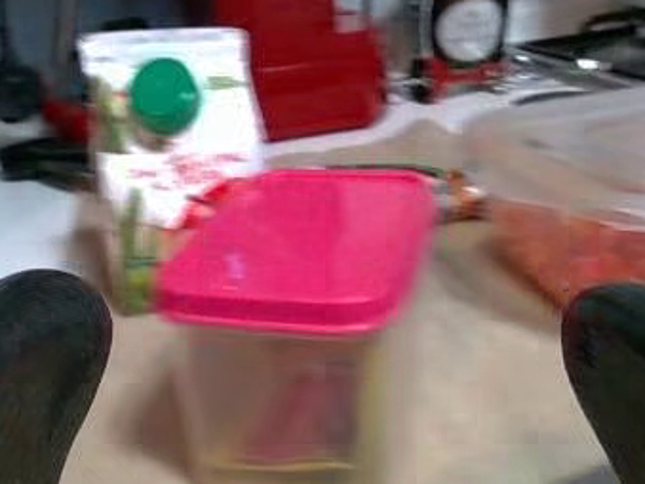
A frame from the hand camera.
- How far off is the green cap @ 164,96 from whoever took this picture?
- 29.1 cm
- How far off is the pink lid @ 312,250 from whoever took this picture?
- 21.3 cm
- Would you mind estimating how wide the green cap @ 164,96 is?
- 2.6 cm
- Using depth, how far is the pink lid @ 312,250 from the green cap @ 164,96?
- 10.9 cm
